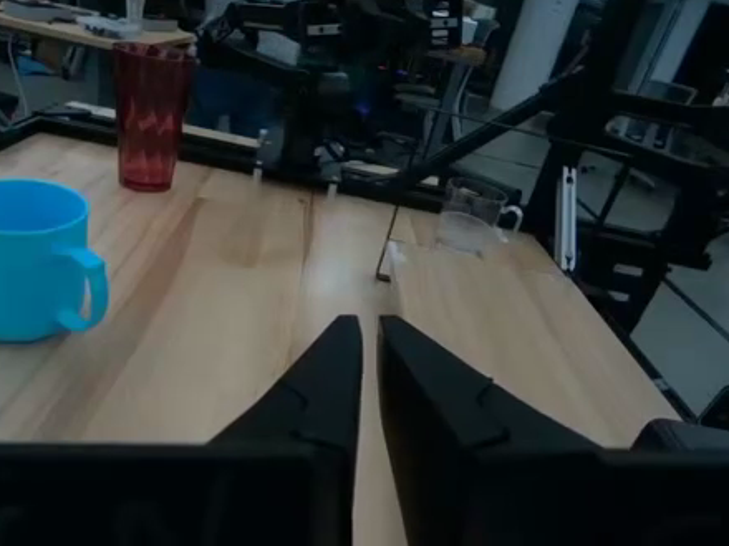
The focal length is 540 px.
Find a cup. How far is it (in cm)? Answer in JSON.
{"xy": [151, 68], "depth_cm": 57.6}
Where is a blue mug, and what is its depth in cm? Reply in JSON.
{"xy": [22, 262], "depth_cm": 33.5}
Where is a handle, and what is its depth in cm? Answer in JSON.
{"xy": [93, 265], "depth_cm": 34.6}
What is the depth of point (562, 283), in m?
0.53
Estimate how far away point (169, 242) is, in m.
0.54
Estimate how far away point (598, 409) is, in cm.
36.7
